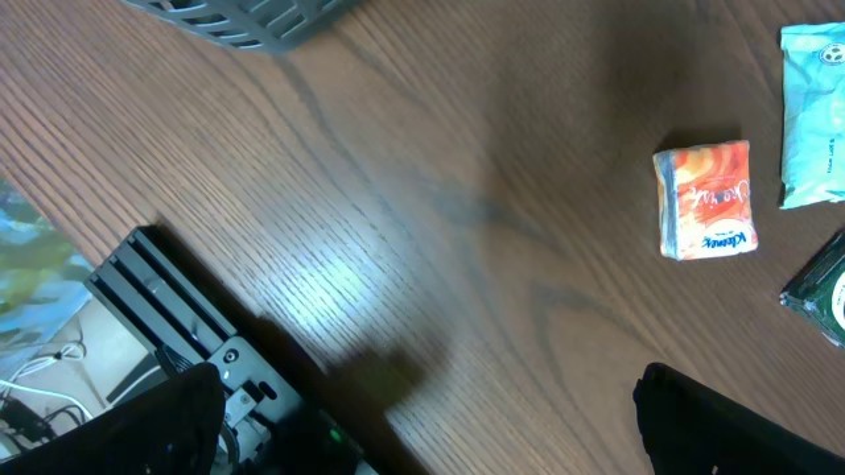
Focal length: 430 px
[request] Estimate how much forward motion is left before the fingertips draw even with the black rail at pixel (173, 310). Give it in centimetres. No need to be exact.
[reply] About 18cm.
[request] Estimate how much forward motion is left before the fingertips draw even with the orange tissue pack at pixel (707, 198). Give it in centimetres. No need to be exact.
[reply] About 18cm.
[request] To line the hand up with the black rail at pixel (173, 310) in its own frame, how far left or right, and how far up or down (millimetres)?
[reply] Left: 183mm, then down: 111mm.
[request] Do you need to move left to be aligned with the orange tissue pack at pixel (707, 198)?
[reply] No.
